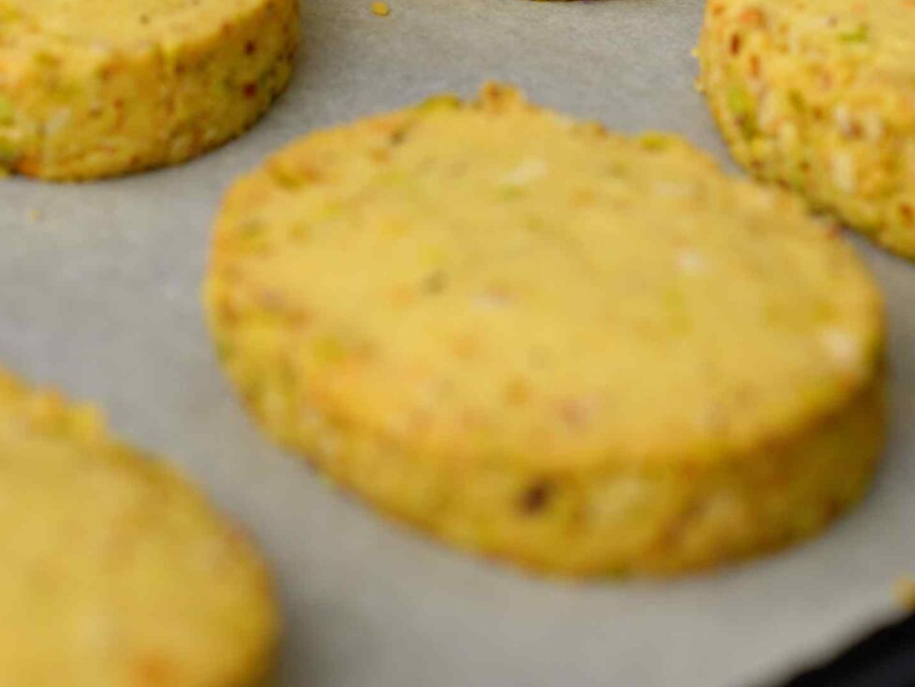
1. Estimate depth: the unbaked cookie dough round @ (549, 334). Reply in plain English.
The depth of the unbaked cookie dough round @ (549, 334) is 0.312 m.
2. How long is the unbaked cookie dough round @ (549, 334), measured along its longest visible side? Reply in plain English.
End to end, the unbaked cookie dough round @ (549, 334) spans about 0.059 m.
